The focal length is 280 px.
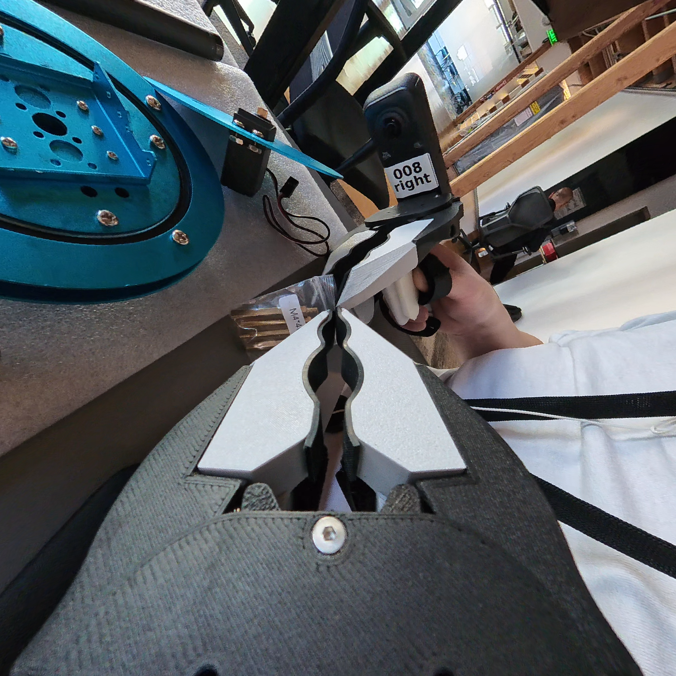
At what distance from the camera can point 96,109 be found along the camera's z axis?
0.357 feet

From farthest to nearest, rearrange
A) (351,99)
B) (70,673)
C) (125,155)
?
1. (351,99)
2. (125,155)
3. (70,673)

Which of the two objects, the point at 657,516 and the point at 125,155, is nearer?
the point at 125,155

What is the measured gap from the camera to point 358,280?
0.16m

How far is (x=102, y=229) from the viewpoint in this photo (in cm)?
9.7

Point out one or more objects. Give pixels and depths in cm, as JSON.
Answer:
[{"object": "black servo", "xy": [245, 164], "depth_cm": 16.4}, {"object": "grey table", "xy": [73, 347], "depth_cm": 10.6}]

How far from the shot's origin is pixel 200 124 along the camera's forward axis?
19.2cm

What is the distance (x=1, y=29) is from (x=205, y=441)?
0.505 feet

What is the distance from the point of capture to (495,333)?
281 millimetres

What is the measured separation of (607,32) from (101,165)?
5784 millimetres

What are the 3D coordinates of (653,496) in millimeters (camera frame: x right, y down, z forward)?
(153, 77, 138)

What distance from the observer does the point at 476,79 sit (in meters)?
5.00

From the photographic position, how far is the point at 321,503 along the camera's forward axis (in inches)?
6.56

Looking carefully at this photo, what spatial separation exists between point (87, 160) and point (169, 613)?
13.5 cm

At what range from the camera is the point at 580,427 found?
179 millimetres

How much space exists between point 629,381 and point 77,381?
0.983ft

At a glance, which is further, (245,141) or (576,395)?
(576,395)

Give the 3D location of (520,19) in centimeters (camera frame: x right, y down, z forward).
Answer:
(289.9, -506.7, 451.3)
